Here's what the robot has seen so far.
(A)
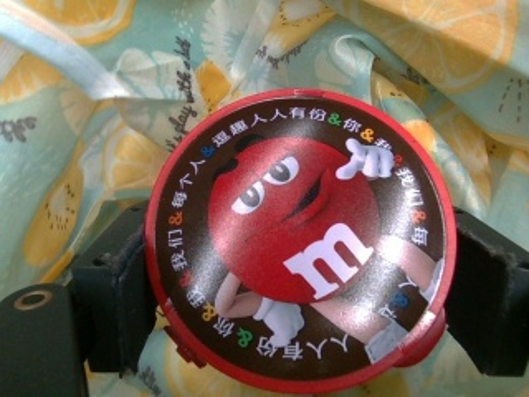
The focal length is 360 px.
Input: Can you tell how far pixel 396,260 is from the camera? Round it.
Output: 0.06 meters
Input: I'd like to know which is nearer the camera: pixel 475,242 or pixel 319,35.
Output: Pixel 475,242
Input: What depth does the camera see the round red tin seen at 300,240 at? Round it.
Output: 0.06 meters
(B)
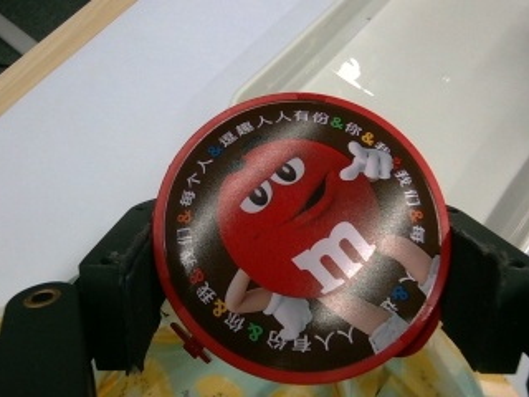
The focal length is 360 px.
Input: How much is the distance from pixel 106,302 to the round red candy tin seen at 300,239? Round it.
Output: 0.04 meters
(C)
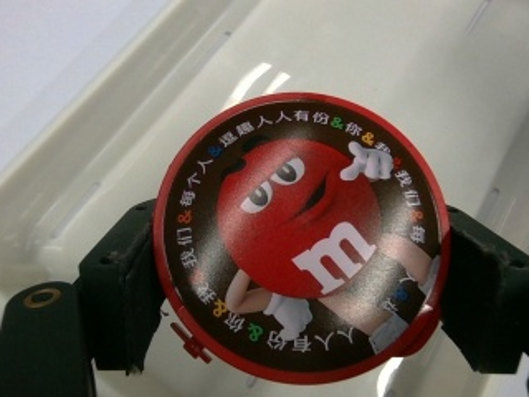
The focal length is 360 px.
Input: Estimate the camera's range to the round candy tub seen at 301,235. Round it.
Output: 0.08 meters
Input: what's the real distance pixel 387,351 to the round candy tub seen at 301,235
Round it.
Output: 0.03 meters
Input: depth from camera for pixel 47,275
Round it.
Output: 0.18 meters
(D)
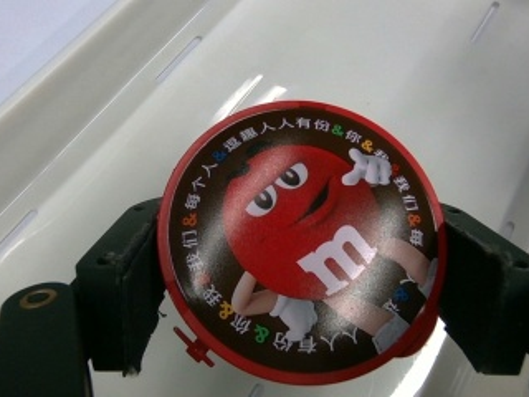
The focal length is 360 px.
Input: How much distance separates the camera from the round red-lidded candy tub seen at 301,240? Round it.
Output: 0.07 meters
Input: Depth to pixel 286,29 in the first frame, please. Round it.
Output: 0.15 meters
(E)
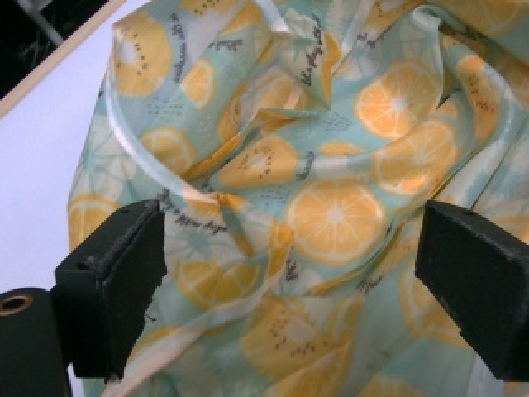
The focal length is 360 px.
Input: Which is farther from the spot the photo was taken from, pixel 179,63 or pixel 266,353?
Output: Pixel 179,63
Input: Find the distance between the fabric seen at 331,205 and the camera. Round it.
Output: 0.20 meters
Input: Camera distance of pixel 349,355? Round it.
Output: 0.12 meters
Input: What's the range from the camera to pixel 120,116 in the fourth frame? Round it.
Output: 0.17 meters
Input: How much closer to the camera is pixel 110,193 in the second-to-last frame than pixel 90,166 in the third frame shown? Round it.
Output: 0.03 meters
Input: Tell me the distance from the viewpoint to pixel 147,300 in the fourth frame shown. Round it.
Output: 0.08 meters
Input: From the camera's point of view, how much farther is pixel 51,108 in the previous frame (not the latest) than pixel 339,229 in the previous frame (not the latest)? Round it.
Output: 0.07 meters
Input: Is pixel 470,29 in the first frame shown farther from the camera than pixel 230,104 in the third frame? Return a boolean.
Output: False
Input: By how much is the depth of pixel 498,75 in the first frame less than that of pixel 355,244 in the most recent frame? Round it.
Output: 0.08 meters
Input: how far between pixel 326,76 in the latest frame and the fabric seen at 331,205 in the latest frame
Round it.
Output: 0.07 meters
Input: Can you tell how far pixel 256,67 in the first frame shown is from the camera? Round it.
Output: 0.16 meters
